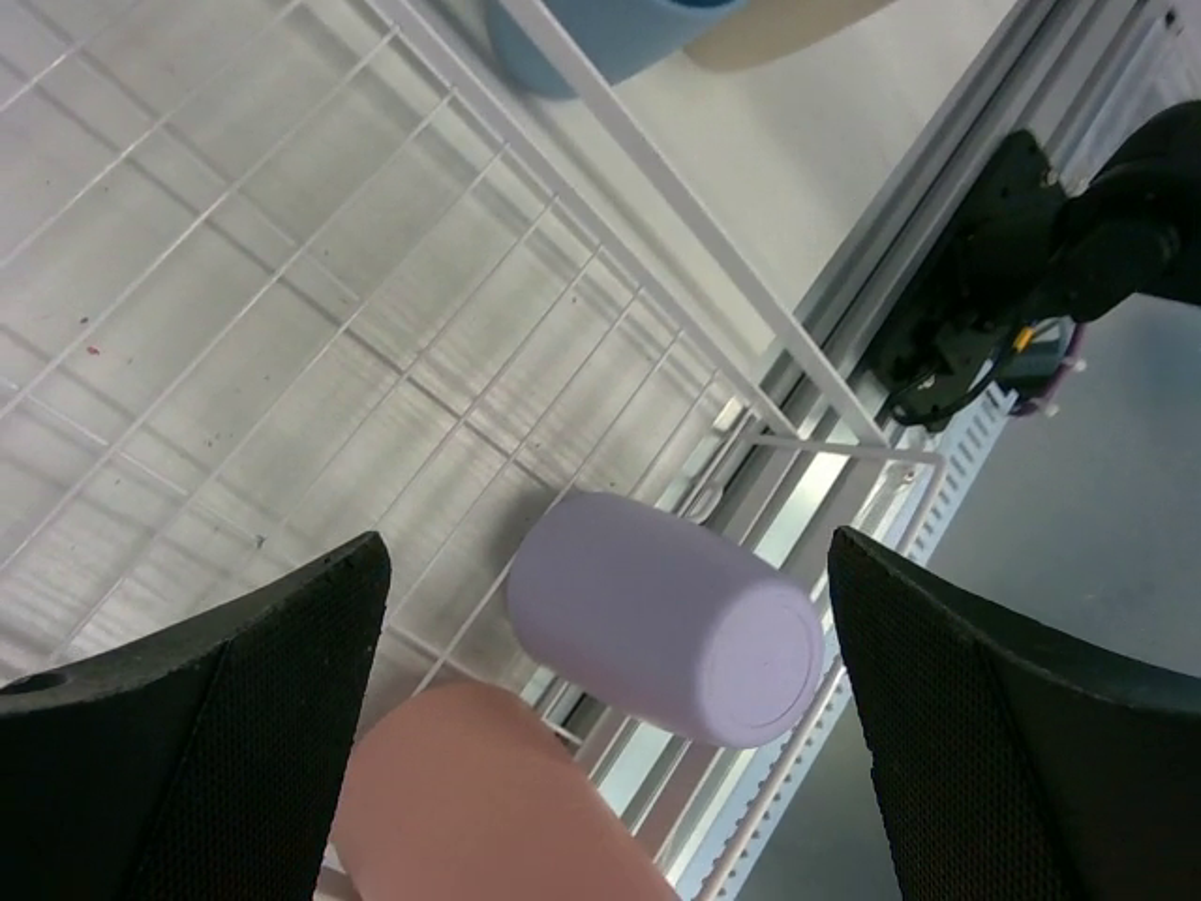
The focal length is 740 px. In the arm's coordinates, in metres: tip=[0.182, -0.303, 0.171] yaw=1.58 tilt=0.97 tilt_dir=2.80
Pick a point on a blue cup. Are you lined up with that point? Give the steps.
Blue cup: at (623, 36)
Where the gripper would land if lowered straight down: (423, 504)
Gap right in the picture: about 0.047 m
Gap up in the picture: about 0.158 m
Picture right, in the arm's axes = (cos(yaw), sin(yaw)) = (cos(1.58), sin(1.58)) = (-0.009, 1.000)
Picture up, in the arm's axes = (-sin(yaw), cos(yaw)) = (-1.000, -0.009)
Move = gap right * picture right + gap up * picture up = 0.047 * (-0.009, 1.000) + 0.158 * (-1.000, -0.009) = (-0.158, 0.046) m
Goal = tip + move = (0.182, -0.303) + (-0.158, 0.046) = (0.024, -0.257) m
Distance to move = sqrt((-0.158)^2 + 0.046^2) = 0.165 m
Lined up (within 0.02 m)? 0.165 >= 0.02, so no
